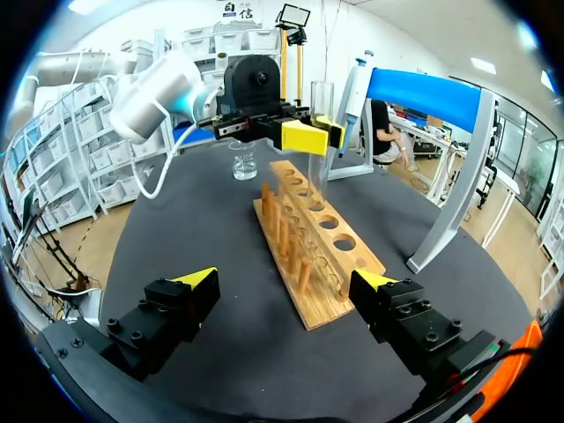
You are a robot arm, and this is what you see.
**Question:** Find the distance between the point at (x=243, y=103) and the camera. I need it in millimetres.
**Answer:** about 189 millimetres

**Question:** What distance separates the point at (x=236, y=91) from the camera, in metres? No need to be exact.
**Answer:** about 0.18 metres

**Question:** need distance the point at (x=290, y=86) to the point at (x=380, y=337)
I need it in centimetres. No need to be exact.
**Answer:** about 251 centimetres

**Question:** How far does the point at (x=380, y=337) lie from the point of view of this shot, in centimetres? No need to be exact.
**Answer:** about 6 centimetres

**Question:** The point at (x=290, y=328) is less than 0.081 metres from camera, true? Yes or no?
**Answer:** no

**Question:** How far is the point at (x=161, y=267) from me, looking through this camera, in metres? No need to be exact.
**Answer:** about 0.23 metres

